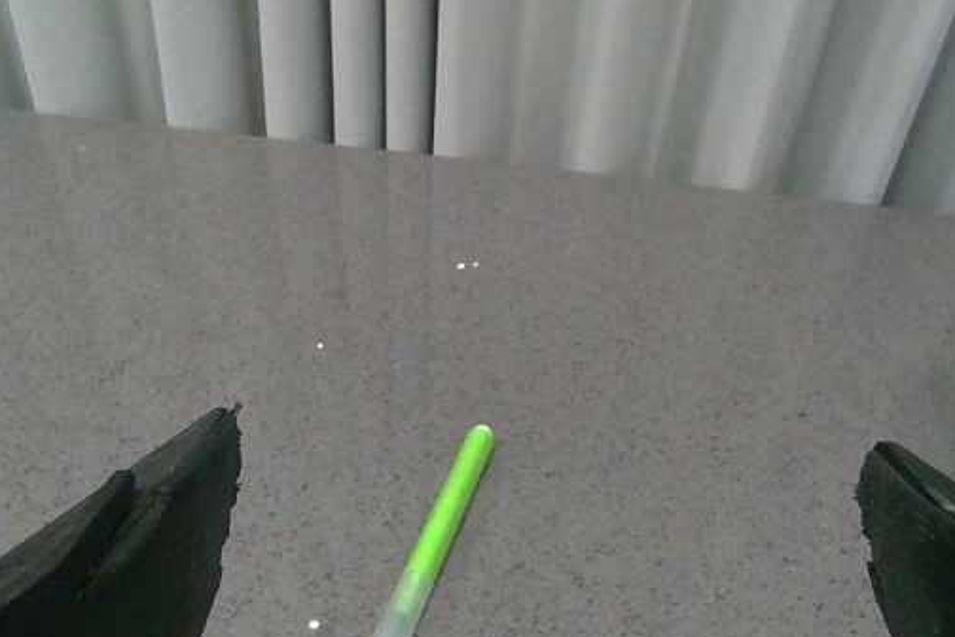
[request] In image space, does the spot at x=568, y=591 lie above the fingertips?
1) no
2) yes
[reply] 1) no
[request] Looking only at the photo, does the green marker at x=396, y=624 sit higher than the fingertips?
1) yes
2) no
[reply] 2) no
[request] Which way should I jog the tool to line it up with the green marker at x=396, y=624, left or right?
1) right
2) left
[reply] 2) left
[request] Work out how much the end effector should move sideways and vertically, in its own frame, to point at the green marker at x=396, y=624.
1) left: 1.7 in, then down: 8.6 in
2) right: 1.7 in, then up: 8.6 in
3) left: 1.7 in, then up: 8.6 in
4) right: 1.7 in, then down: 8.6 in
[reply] 1) left: 1.7 in, then down: 8.6 in
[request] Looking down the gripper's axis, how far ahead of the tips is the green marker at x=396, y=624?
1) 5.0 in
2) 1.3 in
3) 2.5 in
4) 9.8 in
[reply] 1) 5.0 in
